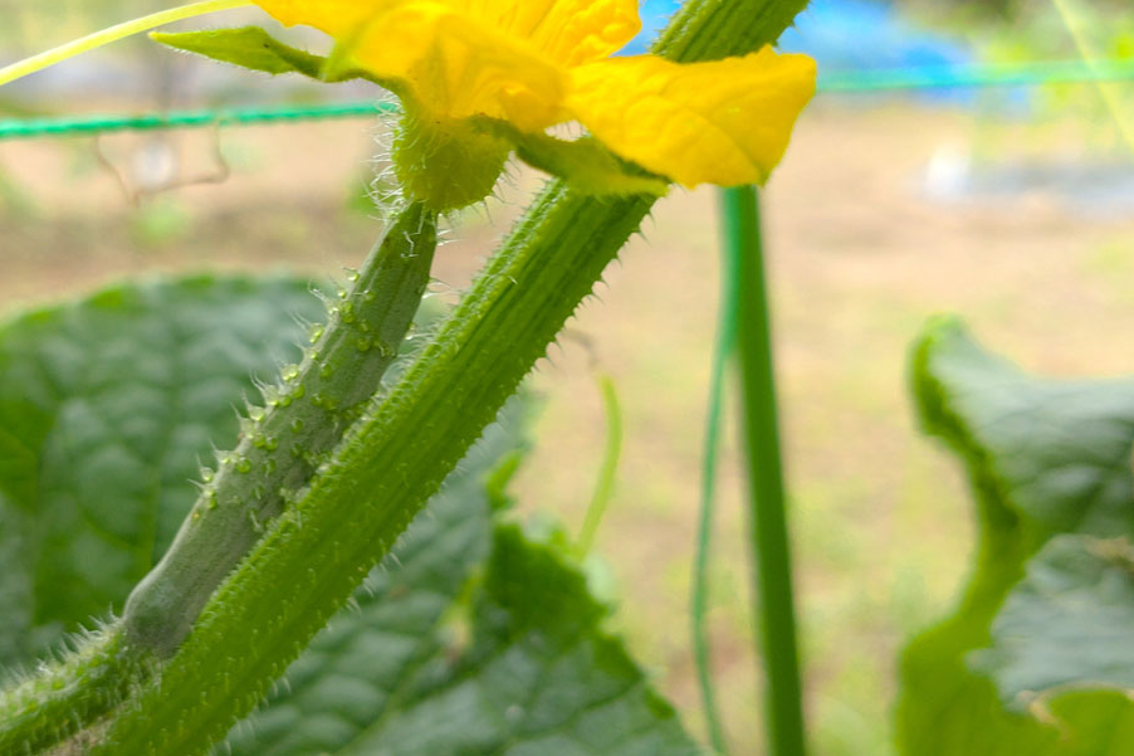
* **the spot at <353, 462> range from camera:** 16 centimetres.
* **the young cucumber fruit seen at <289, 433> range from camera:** 16 centimetres.
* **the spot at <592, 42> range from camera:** 15 centimetres.
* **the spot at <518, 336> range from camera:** 16 centimetres.
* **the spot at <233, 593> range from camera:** 16 centimetres.
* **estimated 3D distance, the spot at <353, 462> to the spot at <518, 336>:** 2 centimetres.
